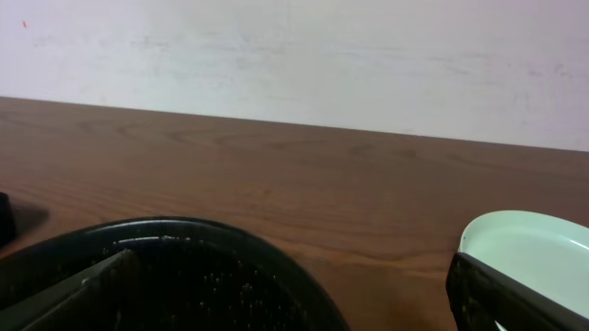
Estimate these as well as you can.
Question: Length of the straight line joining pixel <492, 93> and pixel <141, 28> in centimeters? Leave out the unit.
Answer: 64.7

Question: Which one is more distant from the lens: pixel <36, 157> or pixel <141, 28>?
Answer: pixel <141, 28>

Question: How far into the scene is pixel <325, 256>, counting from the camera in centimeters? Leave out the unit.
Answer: 32.6

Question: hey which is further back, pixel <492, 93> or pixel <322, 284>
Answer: pixel <492, 93>

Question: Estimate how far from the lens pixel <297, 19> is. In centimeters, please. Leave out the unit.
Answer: 52.4

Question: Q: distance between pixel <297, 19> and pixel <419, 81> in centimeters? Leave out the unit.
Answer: 23.7

